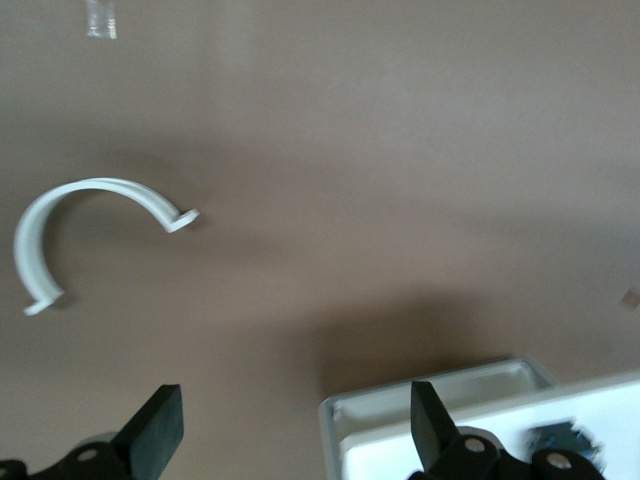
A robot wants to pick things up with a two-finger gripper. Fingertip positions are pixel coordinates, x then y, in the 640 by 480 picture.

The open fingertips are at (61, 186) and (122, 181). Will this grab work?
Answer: No

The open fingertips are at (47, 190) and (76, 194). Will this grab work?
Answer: No

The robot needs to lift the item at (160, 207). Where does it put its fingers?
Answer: [[52, 178], [74, 205]]

